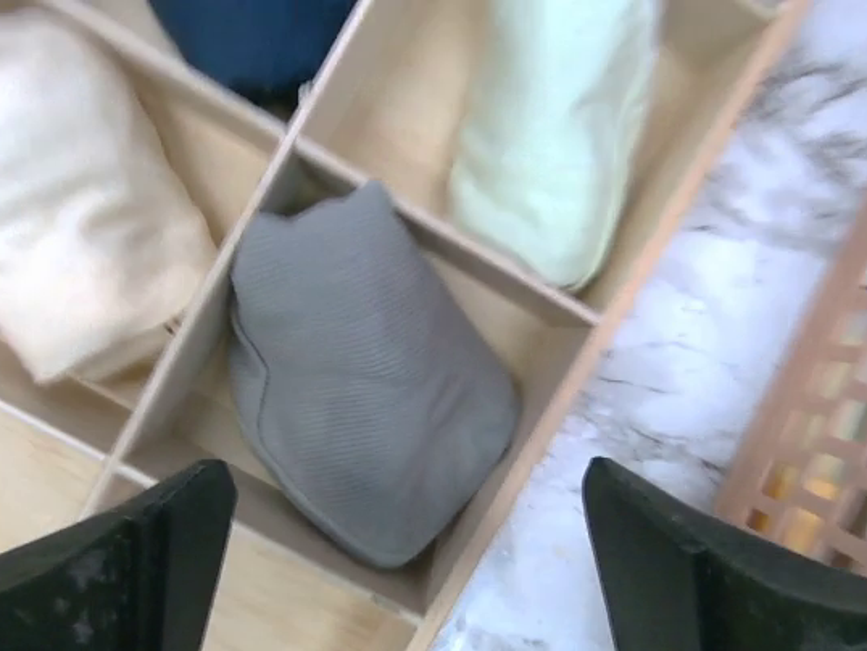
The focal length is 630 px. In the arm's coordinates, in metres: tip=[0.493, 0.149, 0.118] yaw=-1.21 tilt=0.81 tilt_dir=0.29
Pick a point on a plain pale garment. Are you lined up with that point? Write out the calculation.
Plain pale garment: pixel (45, 186)
Spot straight below the gripper: (401, 444)
Offset right in the picture ~ -0.103 m
Offset up in the picture ~ 0.078 m
Picture right, in the arm's axes = (cos(yaw), sin(yaw)) = (cos(-1.21), sin(-1.21)) = (0.353, -0.936)
Picture up, in the arm's axes = (-sin(yaw), cos(yaw)) = (0.936, 0.353)
Move = offset right * picture right + offset up * picture up = -0.103 * (0.353, -0.936) + 0.078 * (0.936, 0.353) = (0.037, 0.124) m
New position = tip + move = (0.493, 0.149) + (0.037, 0.124) = (0.530, 0.273) m
Length of the move = sqrt(0.037**2 + 0.124**2) = 0.129 m
Lined up (within 0.02 m)? 0.129 >= 0.02, so no
